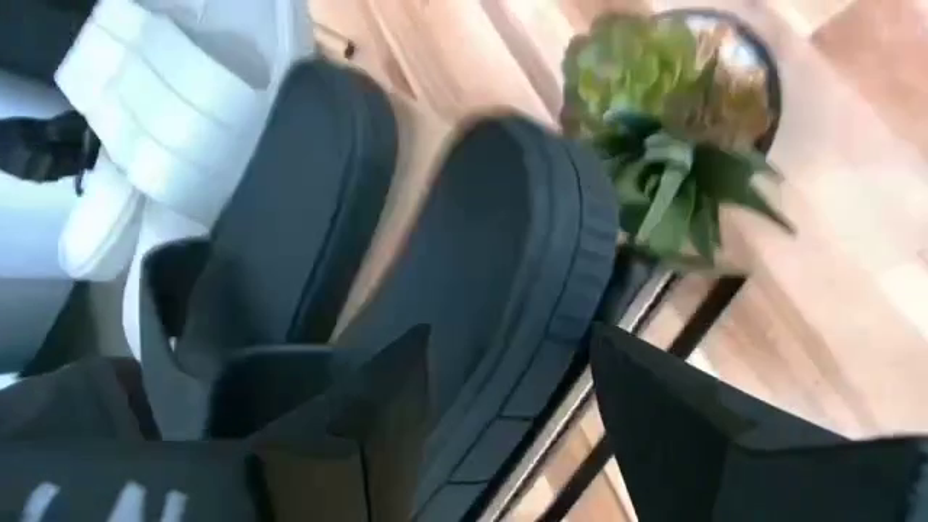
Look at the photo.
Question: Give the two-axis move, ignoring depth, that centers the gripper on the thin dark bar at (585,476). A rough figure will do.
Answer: 0.07m right; 0.20m down.

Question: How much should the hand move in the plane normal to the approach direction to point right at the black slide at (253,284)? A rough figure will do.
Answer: 0.12m left; 0.04m down.

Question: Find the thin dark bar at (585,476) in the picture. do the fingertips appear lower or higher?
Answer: Higher.

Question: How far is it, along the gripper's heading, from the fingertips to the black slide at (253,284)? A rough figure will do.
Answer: 0.11m.

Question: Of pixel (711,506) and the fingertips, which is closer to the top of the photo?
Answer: The fingertips.

